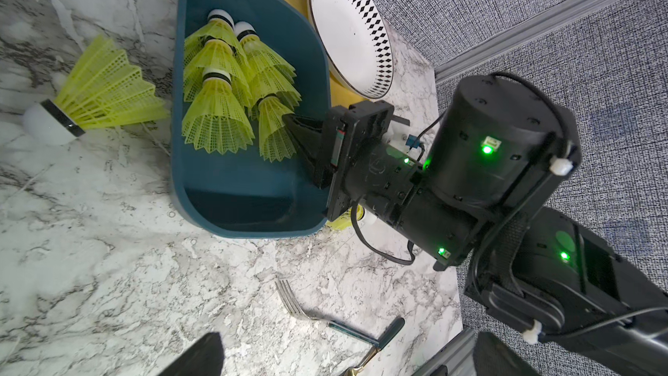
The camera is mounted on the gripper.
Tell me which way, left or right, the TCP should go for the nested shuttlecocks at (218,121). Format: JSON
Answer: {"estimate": "left"}
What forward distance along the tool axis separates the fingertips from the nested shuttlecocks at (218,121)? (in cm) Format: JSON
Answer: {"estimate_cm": 17.3}
